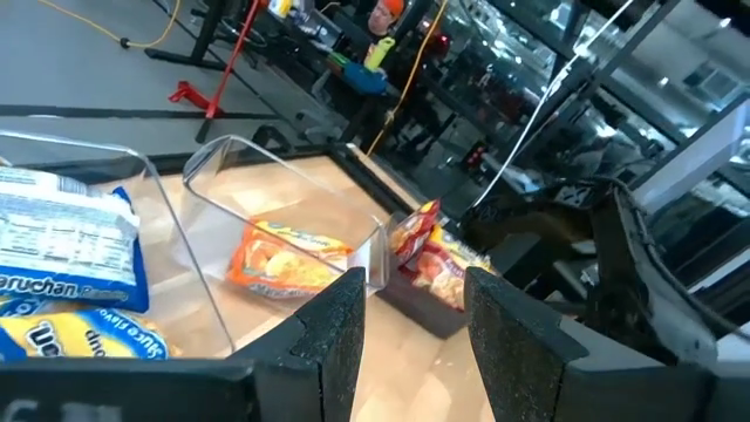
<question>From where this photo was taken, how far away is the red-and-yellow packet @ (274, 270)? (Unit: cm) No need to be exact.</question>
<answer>41</answer>
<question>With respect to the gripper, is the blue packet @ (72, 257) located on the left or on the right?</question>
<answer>left</answer>
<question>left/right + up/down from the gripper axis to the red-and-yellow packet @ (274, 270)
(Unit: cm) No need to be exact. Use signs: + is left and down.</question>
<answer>(12, 14)</answer>
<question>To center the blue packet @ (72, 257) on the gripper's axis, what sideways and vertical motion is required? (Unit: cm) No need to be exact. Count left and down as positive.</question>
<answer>(23, 7)</answer>
